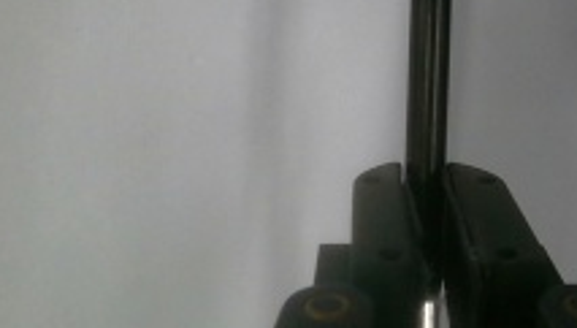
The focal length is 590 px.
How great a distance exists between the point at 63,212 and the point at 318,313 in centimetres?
10.7

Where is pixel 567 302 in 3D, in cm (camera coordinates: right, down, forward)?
(3.4, 1.7, 6.7)

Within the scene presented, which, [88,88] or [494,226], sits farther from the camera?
[88,88]

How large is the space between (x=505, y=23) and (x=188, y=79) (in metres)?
0.085

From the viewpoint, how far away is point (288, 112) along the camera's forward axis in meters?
0.155

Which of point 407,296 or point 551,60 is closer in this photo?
point 407,296

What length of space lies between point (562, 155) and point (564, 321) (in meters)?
0.099

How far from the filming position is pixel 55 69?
15.9 centimetres

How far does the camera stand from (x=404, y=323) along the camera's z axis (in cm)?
7.6

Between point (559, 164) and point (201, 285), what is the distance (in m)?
0.100

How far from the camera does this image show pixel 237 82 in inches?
6.15

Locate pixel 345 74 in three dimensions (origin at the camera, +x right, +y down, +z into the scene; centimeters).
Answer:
(1.5, -2.3, 15.5)

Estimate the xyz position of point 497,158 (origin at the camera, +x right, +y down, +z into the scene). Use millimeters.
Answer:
(56, -1, 152)

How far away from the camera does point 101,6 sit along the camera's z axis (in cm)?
15.9

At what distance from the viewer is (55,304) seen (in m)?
0.157

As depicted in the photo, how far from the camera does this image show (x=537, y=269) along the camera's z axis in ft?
0.237

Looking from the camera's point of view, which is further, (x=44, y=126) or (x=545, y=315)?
(x=44, y=126)

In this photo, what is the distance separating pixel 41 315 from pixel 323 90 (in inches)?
3.60

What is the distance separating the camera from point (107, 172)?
157 millimetres

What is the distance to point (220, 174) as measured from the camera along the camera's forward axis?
0.156 metres

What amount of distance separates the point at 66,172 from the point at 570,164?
13.2 cm
